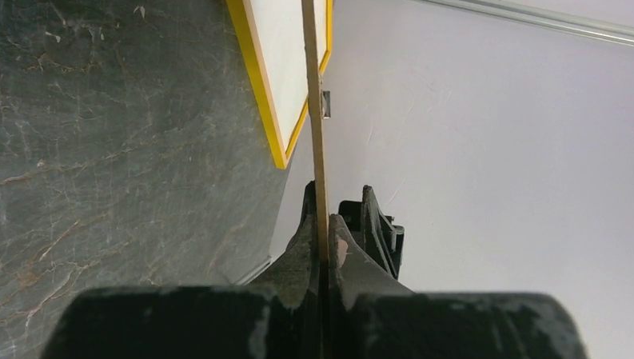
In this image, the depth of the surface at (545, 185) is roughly 80 centimeters.
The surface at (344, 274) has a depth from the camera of 8 centimeters.
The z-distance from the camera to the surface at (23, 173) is 20 centimeters.
